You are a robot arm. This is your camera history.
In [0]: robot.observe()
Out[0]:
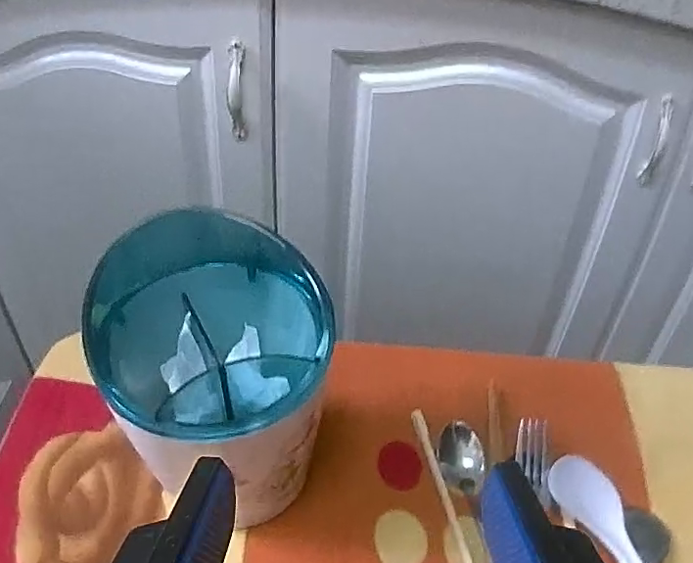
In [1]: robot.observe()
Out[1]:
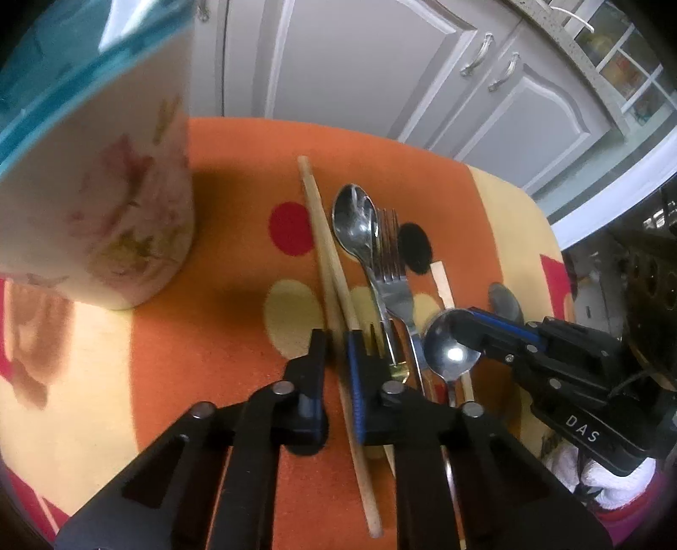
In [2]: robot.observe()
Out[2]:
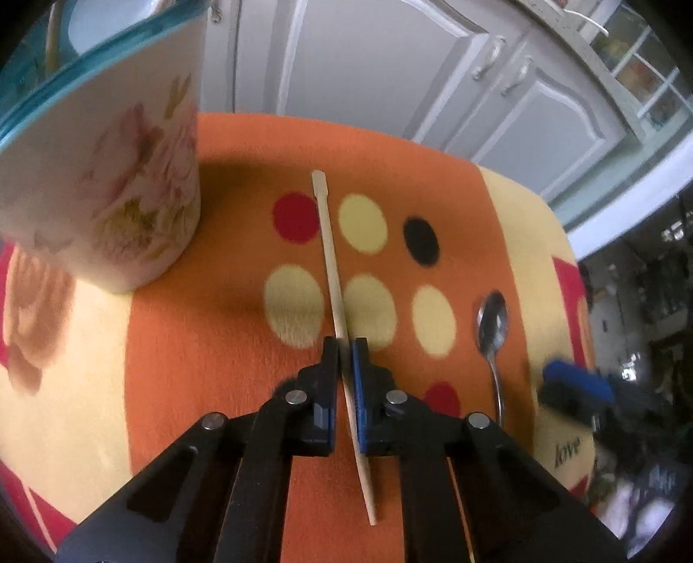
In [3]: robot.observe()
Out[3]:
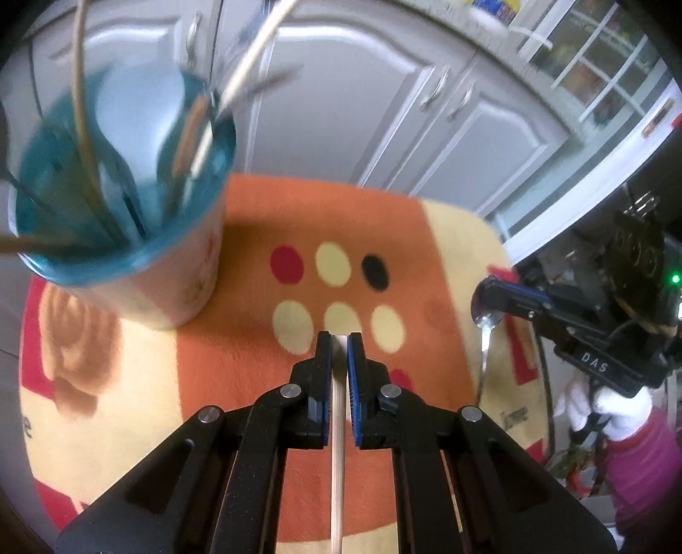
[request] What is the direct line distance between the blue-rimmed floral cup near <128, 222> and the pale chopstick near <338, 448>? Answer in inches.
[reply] The distance of the blue-rimmed floral cup near <128, 222> from the pale chopstick near <338, 448> is about 6.3 in.
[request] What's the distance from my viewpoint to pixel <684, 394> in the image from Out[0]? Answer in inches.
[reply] Along the camera's viewing axis, pixel <684, 394> in the image from Out[0] is 16.2 in out.
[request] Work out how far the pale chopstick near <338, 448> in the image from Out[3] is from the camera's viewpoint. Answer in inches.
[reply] The z-distance from the camera to the pale chopstick near <338, 448> in the image from Out[3] is 4.1 in.
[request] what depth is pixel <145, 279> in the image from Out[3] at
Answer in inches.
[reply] Seen from the camera, pixel <145, 279> in the image from Out[3] lies at a depth of 3.2 in.
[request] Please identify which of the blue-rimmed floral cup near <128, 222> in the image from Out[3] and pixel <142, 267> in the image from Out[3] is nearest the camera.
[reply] Of the blue-rimmed floral cup near <128, 222> in the image from Out[3] and pixel <142, 267> in the image from Out[3], the lower depth value goes to pixel <142, 267> in the image from Out[3].
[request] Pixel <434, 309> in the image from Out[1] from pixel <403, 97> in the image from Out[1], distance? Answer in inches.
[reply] The straight-line distance between pixel <434, 309> in the image from Out[1] and pixel <403, 97> in the image from Out[1] is 17.0 in.
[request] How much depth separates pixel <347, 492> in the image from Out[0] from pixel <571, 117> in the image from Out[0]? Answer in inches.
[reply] Relative to pixel <347, 492> in the image from Out[0], pixel <571, 117> in the image from Out[0] is further back by 9.3 in.
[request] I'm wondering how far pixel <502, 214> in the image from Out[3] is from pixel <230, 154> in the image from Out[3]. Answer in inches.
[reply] A straight line from pixel <230, 154> in the image from Out[3] to pixel <502, 214> in the image from Out[3] would be 39.2 in long.
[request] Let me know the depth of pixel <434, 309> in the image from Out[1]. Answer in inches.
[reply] Along the camera's viewing axis, pixel <434, 309> in the image from Out[1] is 6.1 in out.
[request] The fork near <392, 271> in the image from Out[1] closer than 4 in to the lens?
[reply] no
